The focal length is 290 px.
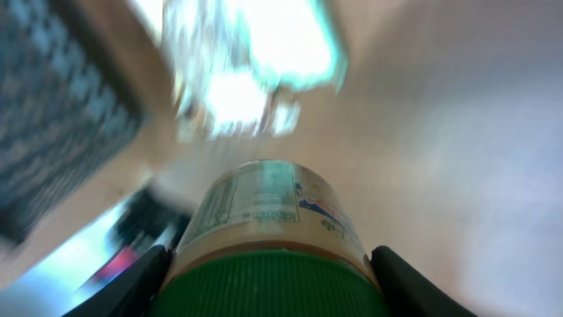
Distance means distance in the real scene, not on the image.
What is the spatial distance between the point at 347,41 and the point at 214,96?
0.14 metres

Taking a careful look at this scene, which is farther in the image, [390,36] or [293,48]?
[293,48]

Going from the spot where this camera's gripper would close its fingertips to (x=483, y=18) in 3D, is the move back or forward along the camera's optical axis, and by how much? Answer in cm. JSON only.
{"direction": "forward", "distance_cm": 5.6}

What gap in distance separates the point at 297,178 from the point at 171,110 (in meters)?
0.40

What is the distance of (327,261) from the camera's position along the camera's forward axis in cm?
6.9

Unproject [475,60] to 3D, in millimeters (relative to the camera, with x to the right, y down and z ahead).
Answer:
(114, -56, 164)

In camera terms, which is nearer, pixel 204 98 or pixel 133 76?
pixel 204 98

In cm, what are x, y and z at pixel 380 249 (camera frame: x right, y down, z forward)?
(3.2, 2.9, 9.0)

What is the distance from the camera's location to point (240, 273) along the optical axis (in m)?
0.06

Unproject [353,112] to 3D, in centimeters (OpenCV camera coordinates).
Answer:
(6.2, -3.8, 24.0)

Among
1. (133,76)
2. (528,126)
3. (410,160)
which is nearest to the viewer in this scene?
(528,126)

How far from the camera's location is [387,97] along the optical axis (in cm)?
21.2

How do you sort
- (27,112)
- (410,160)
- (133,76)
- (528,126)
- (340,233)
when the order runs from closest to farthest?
(340,233) < (528,126) < (410,160) < (27,112) < (133,76)

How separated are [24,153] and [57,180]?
0.06 m

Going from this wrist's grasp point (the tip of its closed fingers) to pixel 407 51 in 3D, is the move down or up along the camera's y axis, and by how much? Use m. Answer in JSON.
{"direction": "up", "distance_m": 0.103}

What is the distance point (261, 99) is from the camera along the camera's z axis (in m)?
0.27

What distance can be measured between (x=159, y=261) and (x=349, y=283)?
2.11 inches

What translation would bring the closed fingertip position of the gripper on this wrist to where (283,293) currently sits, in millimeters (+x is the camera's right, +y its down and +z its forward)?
(1, -6, -35)

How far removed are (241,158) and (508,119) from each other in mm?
302

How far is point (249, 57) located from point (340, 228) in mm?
198

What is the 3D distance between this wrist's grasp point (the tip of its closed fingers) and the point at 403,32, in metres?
0.16

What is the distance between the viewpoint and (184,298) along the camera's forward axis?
6.3 centimetres

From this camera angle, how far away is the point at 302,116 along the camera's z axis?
280mm

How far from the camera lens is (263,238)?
0.07 m

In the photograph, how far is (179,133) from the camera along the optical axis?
48.2cm

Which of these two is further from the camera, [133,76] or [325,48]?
[133,76]

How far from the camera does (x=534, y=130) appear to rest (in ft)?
0.55
